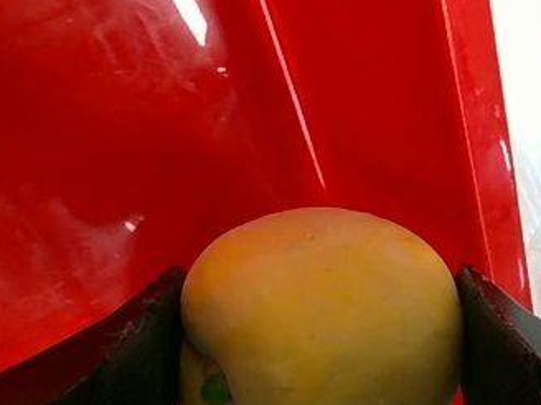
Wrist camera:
Distance of the spot at pixel [390, 22] from the lens? -> About 13.7 cm.
Which one is more in the foreground, the spot at pixel [399, 46] or the spot at pixel [375, 297]? -> The spot at pixel [375, 297].
What depth would a depth sensor at the camera report for the spot at pixel [117, 237]? -> About 19.4 cm.
What's the depth of the spot at pixel [48, 130] in this frame? -> About 17.5 cm.
How far from the camera would you say the spot at pixel [244, 259] is? -> About 12.3 cm.
Looking at this photo, what's the depth of the spot at pixel [230, 282]? -> About 12.0 cm.
Q: distance between the spot at pixel [399, 46] and the spot at pixel [244, 259]? -> About 5.8 cm.
